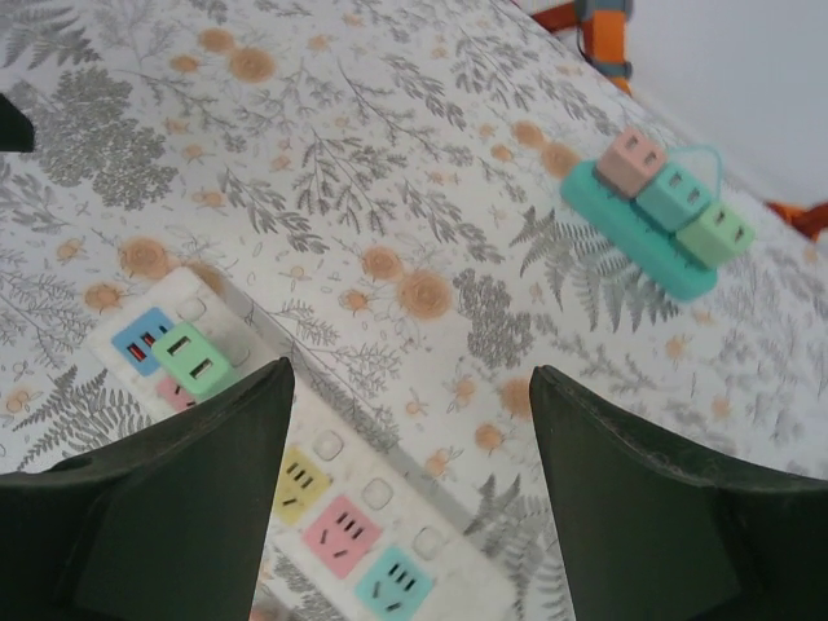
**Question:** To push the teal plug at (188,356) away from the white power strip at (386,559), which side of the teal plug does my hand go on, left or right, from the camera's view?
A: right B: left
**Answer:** A

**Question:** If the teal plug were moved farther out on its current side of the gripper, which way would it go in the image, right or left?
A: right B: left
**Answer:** B

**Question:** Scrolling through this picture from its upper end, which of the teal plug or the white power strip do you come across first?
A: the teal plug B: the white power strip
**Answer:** A

